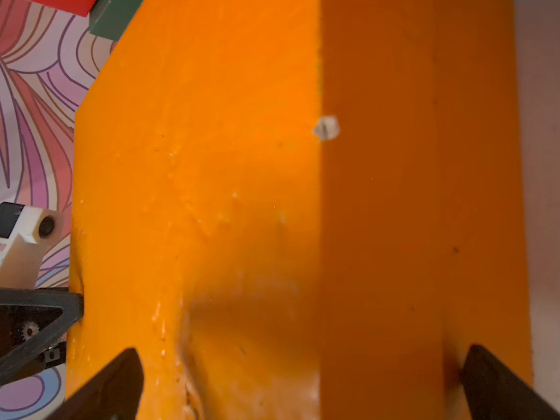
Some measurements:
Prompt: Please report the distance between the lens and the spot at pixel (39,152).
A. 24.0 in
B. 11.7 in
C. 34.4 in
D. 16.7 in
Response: A

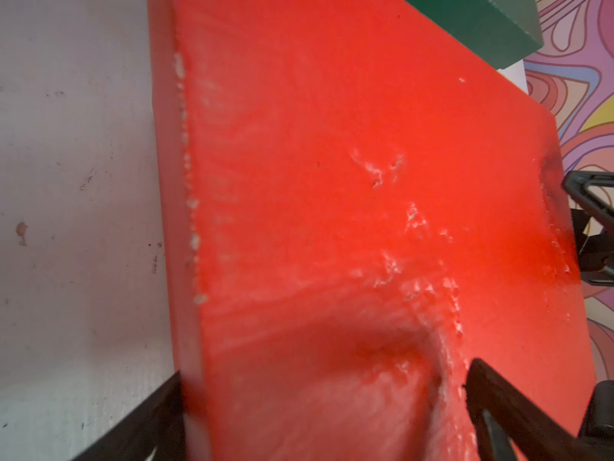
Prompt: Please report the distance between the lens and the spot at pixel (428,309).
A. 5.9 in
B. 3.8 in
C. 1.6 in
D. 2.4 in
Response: B

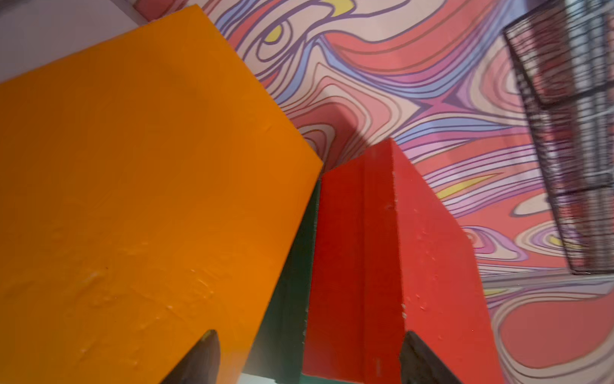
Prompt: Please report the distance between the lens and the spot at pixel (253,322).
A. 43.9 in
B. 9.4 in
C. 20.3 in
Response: B

